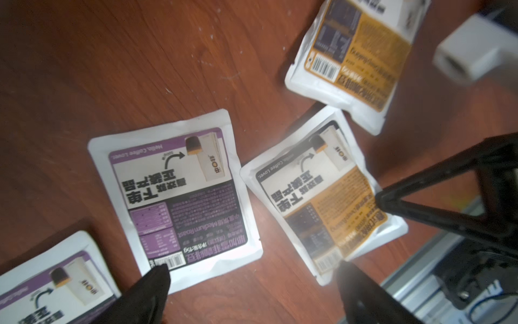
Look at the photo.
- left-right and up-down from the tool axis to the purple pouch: left: 6.0 cm, up: 0.3 cm
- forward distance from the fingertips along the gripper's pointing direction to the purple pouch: 5.7 cm
